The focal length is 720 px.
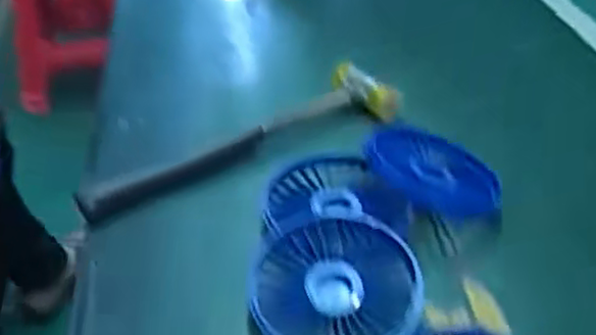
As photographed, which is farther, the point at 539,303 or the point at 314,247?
the point at 539,303

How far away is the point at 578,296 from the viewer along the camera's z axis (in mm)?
497

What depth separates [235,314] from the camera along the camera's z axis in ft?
1.213

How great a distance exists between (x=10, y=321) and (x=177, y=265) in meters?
0.991

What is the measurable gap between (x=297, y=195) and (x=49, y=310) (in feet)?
3.131

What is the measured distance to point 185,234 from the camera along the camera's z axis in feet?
1.387

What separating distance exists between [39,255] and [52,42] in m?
0.727

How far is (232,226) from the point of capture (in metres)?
0.423

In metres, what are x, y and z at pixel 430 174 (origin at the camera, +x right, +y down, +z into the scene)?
(0.082, 0.004, 0.453)

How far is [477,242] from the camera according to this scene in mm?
446

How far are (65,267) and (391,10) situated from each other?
2.367ft

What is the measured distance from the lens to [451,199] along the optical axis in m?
0.441

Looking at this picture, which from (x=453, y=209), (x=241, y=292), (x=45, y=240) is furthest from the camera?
(x=45, y=240)

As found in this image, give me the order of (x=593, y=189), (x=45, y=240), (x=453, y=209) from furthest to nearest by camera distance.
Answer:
(x=45, y=240) > (x=593, y=189) > (x=453, y=209)

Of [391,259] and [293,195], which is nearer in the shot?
[391,259]

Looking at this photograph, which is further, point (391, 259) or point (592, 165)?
point (592, 165)

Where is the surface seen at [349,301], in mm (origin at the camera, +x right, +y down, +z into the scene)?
(27, 70, 377)

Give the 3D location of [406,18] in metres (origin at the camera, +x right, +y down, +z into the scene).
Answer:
(0.142, -0.195, 0.959)

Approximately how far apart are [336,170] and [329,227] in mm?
66

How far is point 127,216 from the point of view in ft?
1.474

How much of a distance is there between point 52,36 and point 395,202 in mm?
1534

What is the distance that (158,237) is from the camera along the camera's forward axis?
424 mm

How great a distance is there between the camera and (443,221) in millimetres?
434
